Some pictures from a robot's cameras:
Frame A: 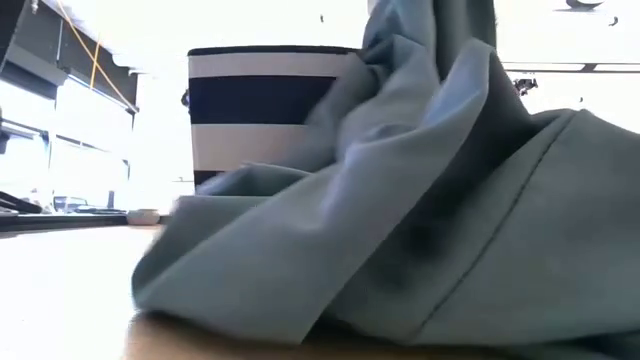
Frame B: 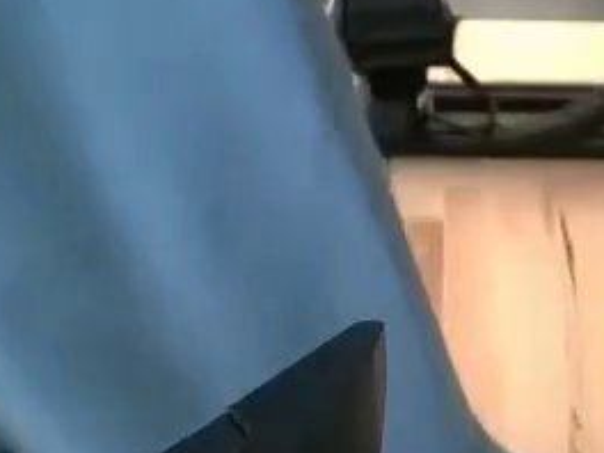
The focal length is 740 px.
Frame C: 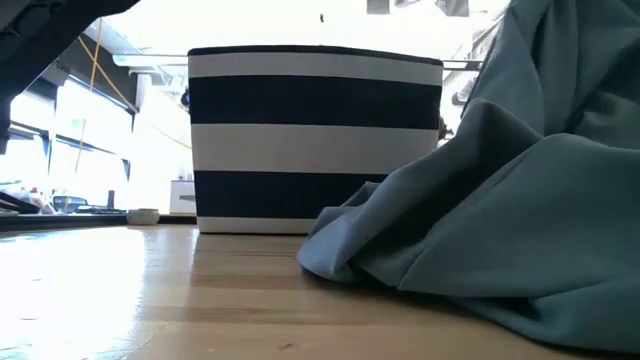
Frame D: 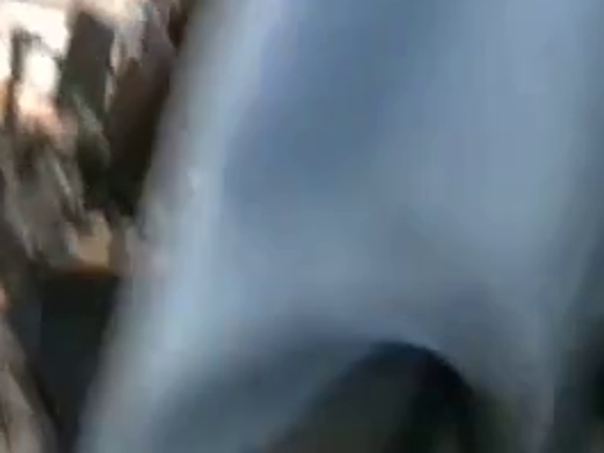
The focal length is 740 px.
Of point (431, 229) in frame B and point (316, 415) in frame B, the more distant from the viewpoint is point (431, 229) in frame B.
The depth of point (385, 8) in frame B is 51.0 centimeters.
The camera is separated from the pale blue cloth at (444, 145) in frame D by 9.2 centimeters.
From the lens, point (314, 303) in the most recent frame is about 9.6 centimeters away.
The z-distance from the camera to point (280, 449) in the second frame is 6.7 centimeters.
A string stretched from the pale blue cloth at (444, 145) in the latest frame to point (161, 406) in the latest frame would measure 5.0 centimeters.
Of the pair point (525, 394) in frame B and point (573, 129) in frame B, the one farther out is point (573, 129) in frame B.
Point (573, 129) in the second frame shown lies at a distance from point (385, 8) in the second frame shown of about 21.8 centimeters.
